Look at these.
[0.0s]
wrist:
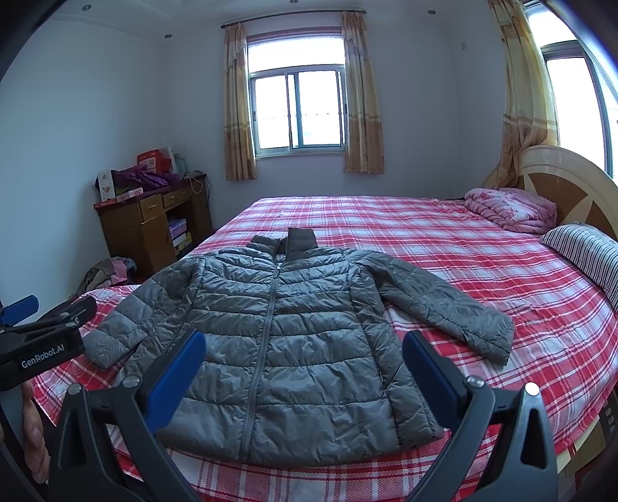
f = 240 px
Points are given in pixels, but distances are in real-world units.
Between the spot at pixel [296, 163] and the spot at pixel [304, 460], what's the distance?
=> ~2.462 m
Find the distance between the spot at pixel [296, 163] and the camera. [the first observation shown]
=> 2.316 m.
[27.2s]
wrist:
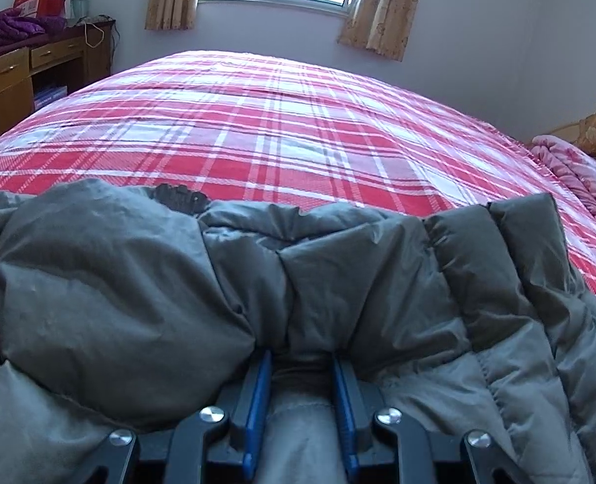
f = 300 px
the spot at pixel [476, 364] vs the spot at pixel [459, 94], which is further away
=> I think the spot at pixel [459, 94].
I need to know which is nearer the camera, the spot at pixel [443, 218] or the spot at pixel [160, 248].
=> That's the spot at pixel [160, 248].
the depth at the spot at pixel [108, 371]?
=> It's roughly 0.075 m from the lens.
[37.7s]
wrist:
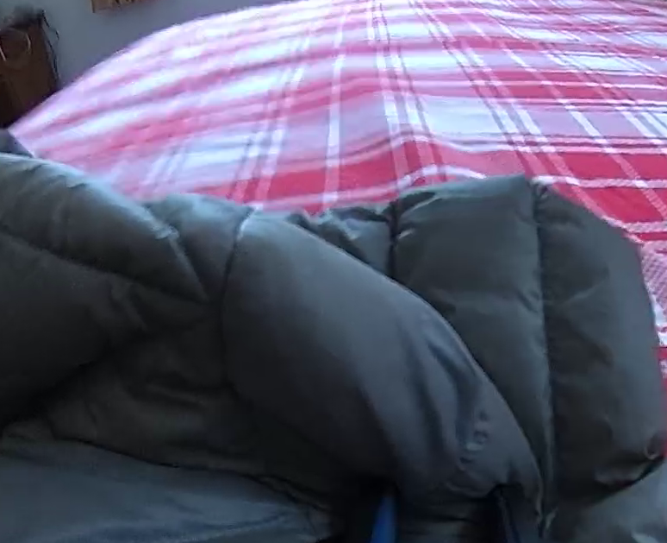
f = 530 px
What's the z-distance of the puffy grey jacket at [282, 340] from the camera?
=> Estimated at 0.098 m.
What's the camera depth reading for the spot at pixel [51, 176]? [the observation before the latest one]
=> Somewhere near 0.191 m.
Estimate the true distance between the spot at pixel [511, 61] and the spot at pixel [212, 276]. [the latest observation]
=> Best guess: 0.448 m.
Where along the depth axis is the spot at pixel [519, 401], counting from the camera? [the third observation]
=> 0.105 m, roughly.
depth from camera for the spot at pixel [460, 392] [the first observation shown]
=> Estimated at 0.064 m.
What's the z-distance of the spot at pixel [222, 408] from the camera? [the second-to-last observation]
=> It's about 0.076 m away.
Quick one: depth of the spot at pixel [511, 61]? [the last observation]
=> 0.457 m, roughly.
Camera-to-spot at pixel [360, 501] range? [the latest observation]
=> Estimated at 0.096 m.
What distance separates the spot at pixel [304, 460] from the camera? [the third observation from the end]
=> 0.227 m, roughly.
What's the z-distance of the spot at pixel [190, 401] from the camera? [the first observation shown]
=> Maybe 0.291 m.
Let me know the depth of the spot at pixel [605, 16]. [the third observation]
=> That's 0.678 m.
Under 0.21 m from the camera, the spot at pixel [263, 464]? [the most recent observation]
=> Yes.
